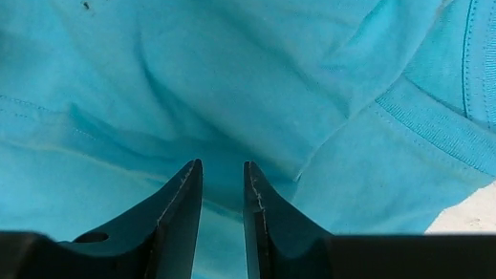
[request] Left of the end effector or right of it, where's the teal fabric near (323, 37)?
[reply] Right.
[request] Along the approach vector, what's the offset from the TCP to the teal fabric in cm?
[reply] 4.3 cm.
